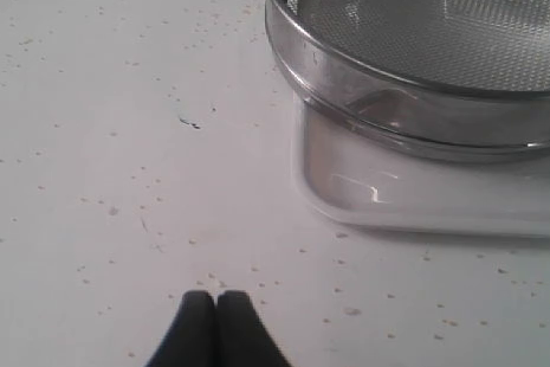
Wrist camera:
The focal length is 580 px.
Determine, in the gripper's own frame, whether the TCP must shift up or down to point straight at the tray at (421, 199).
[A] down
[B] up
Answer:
A
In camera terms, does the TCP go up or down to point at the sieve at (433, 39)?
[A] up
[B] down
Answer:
A
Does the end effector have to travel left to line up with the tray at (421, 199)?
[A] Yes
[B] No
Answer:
B
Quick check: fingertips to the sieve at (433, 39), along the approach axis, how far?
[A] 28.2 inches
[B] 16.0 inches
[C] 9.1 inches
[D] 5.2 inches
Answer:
C
